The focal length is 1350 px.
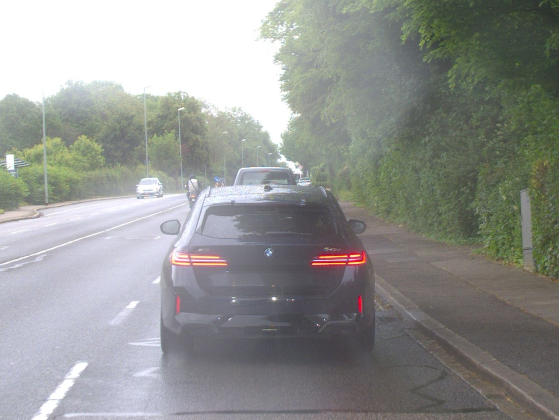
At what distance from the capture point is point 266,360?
35.1 ft

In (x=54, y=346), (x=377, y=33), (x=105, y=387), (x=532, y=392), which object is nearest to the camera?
(x=532, y=392)

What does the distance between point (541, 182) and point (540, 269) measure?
142 centimetres

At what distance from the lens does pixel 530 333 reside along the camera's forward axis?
12396 mm

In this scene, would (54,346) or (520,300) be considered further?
(520,300)

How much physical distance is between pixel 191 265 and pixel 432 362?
7.22ft

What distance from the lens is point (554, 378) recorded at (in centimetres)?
988

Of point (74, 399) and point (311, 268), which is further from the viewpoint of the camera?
point (311, 268)

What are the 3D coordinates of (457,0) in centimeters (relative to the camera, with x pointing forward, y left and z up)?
(1918, -253, 294)

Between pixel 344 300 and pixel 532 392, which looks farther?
pixel 344 300

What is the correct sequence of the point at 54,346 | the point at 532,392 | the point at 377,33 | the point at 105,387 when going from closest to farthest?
the point at 532,392 < the point at 105,387 < the point at 54,346 < the point at 377,33

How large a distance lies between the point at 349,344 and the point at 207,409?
1235mm

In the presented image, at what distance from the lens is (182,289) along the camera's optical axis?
421 inches

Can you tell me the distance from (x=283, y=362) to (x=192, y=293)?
0.91m

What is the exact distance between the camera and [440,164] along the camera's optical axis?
28265 millimetres

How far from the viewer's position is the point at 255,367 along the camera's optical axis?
10745mm

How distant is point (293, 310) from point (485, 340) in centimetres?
226

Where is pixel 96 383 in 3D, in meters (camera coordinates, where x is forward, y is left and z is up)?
(10.65, 1.45, -1.35)

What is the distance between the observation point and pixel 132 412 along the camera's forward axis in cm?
936

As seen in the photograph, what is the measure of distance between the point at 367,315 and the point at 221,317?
1.16 meters

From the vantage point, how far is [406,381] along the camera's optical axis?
10629 millimetres

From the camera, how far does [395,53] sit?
30.3m

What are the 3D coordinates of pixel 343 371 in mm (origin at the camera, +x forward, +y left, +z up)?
(10761, -510, -1276)
